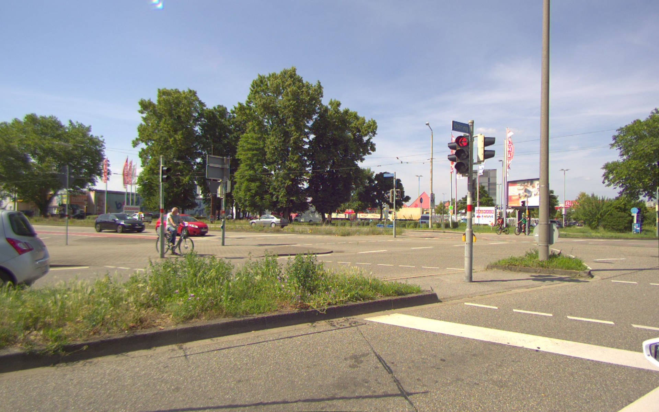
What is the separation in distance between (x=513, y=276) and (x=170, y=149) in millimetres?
63132

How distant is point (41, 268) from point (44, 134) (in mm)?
85935

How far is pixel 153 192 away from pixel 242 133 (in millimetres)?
20786

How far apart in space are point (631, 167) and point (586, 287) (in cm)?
4225

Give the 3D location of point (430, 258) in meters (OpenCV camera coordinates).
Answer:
(3.28, 1.60, 11.22)

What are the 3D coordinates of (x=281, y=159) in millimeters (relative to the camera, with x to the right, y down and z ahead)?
(-7345, -6827, 49162)

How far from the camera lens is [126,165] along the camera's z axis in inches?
2700

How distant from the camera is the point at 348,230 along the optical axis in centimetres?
2524

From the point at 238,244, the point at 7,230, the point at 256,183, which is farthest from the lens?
the point at 256,183

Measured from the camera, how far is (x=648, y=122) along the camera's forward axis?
1369 inches

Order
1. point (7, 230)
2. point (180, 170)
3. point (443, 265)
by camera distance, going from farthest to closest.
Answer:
point (180, 170)
point (443, 265)
point (7, 230)

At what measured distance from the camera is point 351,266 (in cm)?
953

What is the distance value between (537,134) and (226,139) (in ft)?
192

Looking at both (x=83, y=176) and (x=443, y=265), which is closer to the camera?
(x=443, y=265)

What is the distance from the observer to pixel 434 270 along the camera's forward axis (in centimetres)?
864

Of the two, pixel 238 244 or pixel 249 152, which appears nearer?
pixel 238 244

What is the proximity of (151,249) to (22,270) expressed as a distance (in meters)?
8.30

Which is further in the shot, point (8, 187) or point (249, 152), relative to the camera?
point (8, 187)

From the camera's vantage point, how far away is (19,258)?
205 inches

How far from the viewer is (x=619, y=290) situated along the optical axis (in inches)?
257

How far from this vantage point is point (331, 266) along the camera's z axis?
9345 mm

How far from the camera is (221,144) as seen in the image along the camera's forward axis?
58435 millimetres

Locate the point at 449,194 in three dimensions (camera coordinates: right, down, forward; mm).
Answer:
(15117, -1795, 43656)
